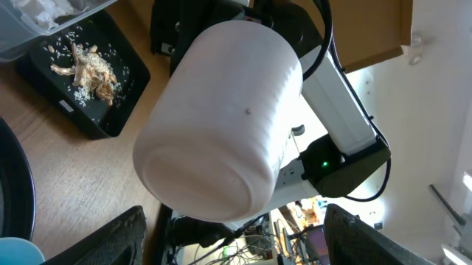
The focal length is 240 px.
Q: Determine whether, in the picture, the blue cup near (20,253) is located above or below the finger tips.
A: below
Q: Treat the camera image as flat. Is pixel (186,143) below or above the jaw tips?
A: above
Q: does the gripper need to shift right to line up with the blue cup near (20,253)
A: nope
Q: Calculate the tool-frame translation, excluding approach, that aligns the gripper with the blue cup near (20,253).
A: left 20.9 centimeters / down 13.5 centimeters
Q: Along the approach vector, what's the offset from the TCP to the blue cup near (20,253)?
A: 8.4 centimeters
